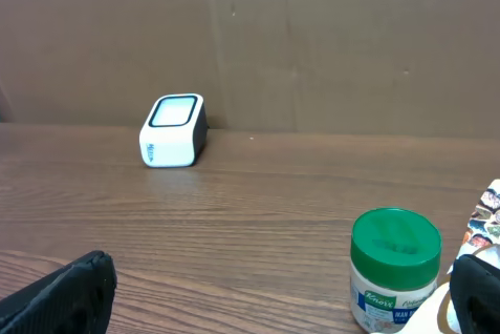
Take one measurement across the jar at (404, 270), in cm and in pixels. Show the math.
Actual size ~ 6.0 cm
Edge pixels: (351, 270), (438, 270)
Size in the image = 438 - 351 = 87 px
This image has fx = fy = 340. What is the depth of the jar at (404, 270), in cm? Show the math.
Distance = focal length * actual size / size in the image = 340 * 6.0 / 87 = 23.4 cm
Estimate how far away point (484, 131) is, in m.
0.569
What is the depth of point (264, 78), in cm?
63.1
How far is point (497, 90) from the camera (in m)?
0.537
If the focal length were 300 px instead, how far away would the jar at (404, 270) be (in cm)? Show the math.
Distance = focal length * actual size / size in the image = 300 * 6.0 / 87 = 20.7 cm
